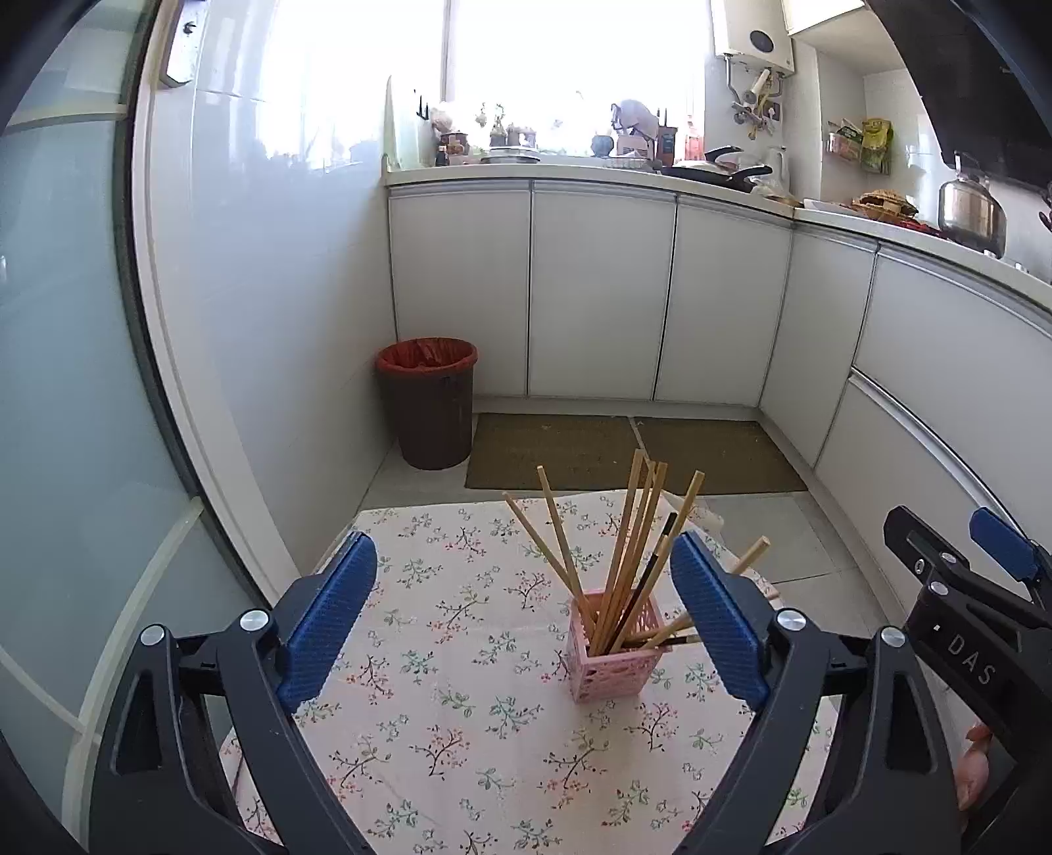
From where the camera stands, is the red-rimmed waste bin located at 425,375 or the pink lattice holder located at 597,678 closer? the pink lattice holder
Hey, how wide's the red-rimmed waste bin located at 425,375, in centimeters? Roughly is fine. 23 cm
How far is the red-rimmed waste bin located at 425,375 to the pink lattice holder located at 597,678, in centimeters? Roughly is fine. 76 cm
